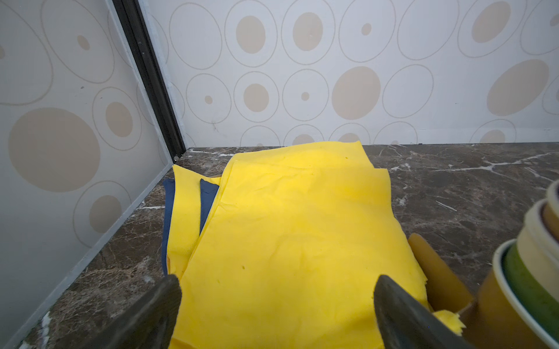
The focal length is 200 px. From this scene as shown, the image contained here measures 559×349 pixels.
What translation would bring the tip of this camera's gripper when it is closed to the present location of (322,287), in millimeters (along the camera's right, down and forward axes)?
(37, 36, 64)

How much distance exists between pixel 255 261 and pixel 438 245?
0.739 ft

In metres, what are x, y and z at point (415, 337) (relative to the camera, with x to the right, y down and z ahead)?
(0.049, 0.054, 0.069)

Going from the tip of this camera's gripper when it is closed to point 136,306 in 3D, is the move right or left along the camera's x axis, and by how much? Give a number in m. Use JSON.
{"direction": "left", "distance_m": 0.051}

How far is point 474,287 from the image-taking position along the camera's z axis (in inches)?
7.75

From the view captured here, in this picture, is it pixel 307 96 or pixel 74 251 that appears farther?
pixel 307 96

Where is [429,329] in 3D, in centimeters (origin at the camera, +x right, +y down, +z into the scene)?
(5.0, 4.7, 6.4)

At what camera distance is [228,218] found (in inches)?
8.00

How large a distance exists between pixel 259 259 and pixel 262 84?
0.368 metres

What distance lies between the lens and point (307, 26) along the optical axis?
377 millimetres

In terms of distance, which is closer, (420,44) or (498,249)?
(498,249)

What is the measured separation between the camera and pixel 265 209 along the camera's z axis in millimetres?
215

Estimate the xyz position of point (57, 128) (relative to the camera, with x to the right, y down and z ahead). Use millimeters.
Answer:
(-294, -57, 261)

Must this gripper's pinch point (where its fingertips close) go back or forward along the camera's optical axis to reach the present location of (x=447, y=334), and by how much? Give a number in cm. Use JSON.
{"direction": "back", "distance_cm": 3.3}

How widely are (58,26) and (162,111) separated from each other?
0.622ft

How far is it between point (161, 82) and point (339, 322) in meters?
0.501

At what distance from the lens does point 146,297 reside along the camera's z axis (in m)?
0.076

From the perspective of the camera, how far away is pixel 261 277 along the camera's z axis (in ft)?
0.523

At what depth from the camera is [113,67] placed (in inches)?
13.70

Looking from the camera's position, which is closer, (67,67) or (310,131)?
(67,67)

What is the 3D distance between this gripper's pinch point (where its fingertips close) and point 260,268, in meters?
0.075

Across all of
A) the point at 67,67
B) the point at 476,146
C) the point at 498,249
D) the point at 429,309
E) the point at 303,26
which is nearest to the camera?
the point at 498,249

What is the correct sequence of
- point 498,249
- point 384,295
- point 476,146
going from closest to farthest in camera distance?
1. point 384,295
2. point 498,249
3. point 476,146

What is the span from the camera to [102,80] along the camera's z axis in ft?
1.074

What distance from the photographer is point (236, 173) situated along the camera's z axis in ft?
0.845

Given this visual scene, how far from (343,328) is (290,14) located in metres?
0.446

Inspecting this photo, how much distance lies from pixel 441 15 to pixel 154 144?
629 mm
